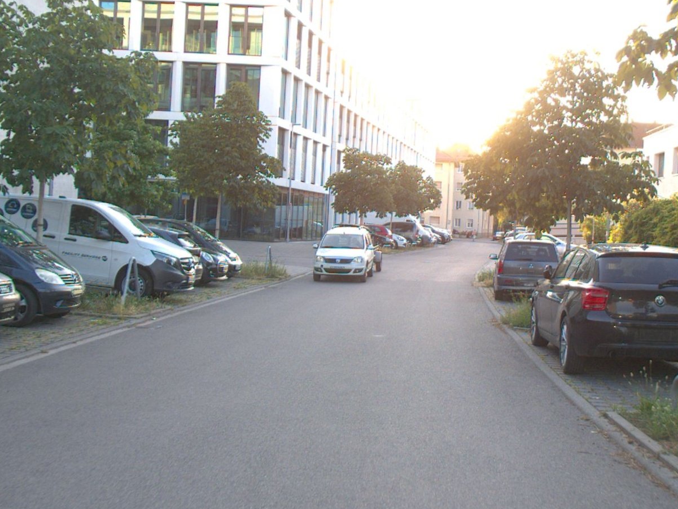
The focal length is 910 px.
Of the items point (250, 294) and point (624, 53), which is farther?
point (250, 294)

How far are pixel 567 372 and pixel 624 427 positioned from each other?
293cm

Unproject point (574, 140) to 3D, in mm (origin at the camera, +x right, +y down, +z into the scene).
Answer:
(4009, -1847, 15263)

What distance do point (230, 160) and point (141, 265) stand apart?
9.93m

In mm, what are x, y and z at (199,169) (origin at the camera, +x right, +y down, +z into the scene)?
(-4533, -2627, 29902)

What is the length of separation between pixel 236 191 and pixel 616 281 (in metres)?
19.7

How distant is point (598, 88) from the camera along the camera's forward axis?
52.8ft

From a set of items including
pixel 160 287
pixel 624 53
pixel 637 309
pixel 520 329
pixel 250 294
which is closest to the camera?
pixel 624 53

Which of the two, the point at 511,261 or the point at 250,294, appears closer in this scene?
the point at 511,261

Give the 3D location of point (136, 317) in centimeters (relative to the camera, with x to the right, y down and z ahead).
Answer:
(-342, 101, 1565)

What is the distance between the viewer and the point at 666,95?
7369mm

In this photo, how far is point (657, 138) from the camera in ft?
208

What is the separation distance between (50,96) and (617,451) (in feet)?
37.9

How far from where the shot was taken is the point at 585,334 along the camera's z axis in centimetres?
959

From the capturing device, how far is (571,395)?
8.98 meters

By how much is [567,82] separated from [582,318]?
7.15m

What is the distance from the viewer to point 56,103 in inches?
600

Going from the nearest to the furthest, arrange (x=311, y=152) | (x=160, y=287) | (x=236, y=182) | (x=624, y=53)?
(x=624, y=53) → (x=160, y=287) → (x=236, y=182) → (x=311, y=152)

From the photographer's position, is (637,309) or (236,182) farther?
(236,182)

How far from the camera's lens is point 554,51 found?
15.9m

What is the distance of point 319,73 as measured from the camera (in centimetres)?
6519

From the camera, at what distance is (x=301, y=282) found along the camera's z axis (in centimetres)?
2862

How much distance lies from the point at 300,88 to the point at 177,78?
858cm
